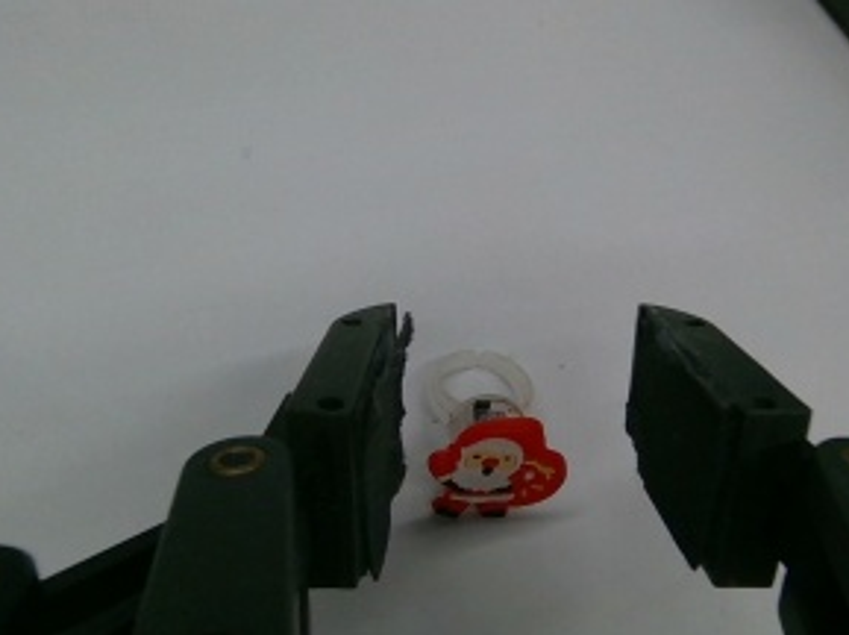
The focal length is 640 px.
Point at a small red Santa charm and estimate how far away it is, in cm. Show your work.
Position in the image: (497, 468)
Edges: (430, 467), (565, 467)
Apparent span = 565 − 430 = 135 px
Physical span ≈ 2.5 cm
Depth = focal length × physical span / apparent span = 640 × 2.5 / 135 = 11.9 cm
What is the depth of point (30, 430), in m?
0.116
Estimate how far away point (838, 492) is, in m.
0.066
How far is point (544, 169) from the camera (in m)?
0.170
